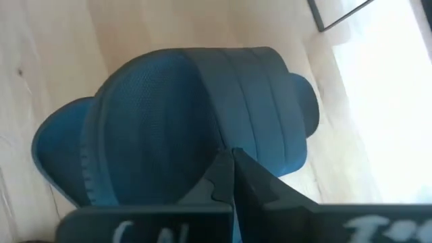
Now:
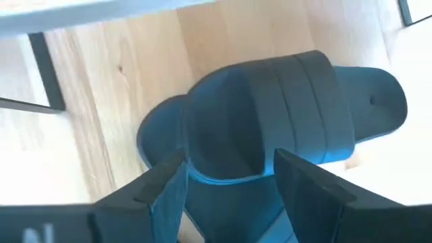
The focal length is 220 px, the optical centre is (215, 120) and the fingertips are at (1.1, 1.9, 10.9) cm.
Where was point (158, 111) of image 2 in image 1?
[64, 112]
